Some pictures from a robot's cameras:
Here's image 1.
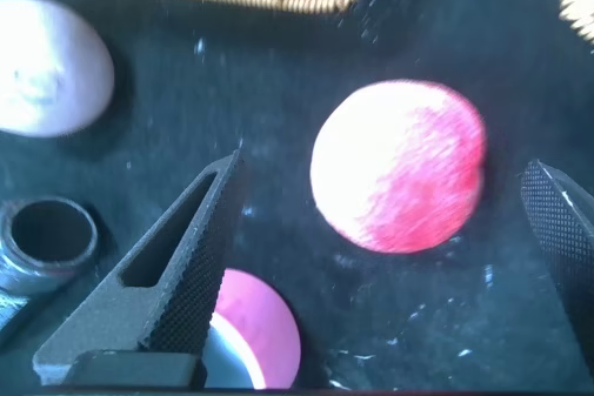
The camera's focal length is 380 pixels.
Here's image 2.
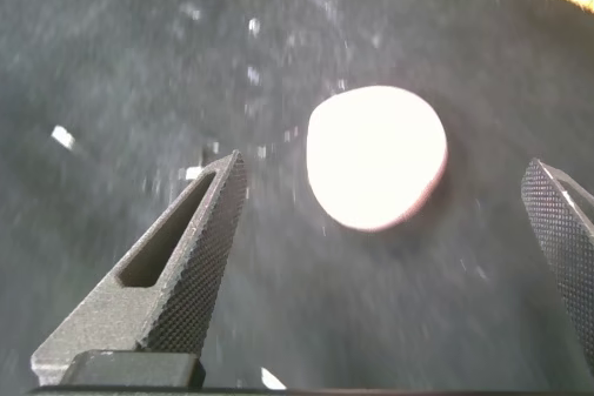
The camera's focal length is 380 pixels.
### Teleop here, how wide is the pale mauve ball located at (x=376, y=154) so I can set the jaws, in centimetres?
6.5

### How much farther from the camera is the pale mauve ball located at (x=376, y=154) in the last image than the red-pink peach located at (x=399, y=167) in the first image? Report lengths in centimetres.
5.2

